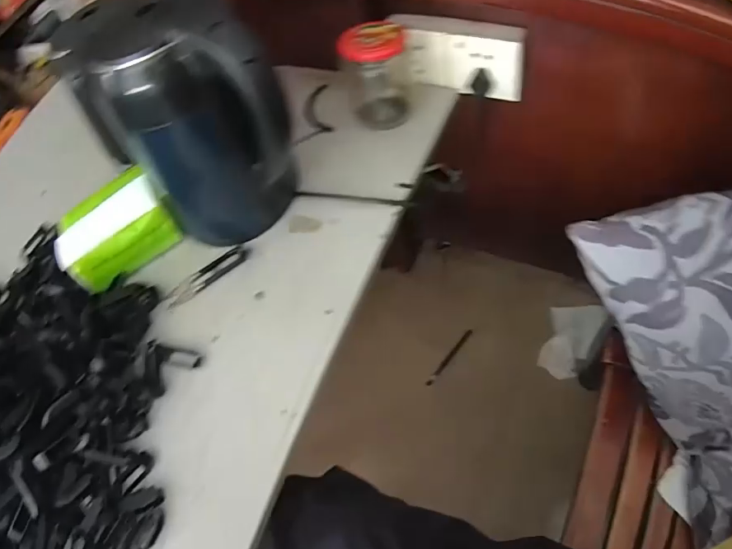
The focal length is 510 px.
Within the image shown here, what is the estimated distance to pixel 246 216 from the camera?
50.1cm

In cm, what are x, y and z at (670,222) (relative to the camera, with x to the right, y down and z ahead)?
(27.1, -5.1, 39.7)

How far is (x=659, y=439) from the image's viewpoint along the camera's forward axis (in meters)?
0.559

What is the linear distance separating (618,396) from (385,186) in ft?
1.341

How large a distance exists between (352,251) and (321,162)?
0.133 m

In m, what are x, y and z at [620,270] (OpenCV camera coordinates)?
(0.233, -0.006, 0.426)

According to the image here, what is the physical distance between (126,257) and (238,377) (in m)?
0.187

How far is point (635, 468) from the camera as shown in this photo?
553mm

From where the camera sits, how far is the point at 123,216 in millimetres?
480

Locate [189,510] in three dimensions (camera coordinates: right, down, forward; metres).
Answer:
(-0.160, 0.200, 0.390)

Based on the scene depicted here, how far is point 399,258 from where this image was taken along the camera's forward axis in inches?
44.04

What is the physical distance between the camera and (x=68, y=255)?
47.1cm

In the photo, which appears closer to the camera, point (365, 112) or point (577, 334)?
point (365, 112)

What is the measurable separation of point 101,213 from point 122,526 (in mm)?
311

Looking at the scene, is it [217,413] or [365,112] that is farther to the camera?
[365,112]

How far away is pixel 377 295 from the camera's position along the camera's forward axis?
3.584 ft

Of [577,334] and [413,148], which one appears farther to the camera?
[577,334]

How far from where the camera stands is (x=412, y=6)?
560 mm

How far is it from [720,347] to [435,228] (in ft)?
2.562

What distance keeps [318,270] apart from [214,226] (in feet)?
0.418

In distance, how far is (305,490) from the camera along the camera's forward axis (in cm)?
45.8

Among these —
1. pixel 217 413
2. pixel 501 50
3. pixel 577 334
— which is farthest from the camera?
pixel 577 334

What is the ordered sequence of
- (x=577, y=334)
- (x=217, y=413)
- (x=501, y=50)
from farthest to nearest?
(x=577, y=334)
(x=501, y=50)
(x=217, y=413)
